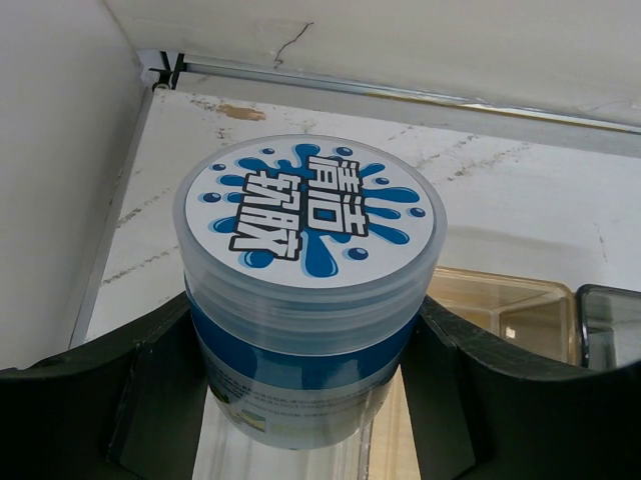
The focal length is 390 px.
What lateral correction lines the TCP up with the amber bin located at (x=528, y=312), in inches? right: 4.2 in
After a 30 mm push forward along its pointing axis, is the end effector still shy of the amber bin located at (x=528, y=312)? no
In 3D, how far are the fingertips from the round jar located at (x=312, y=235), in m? approximately 0.063 m
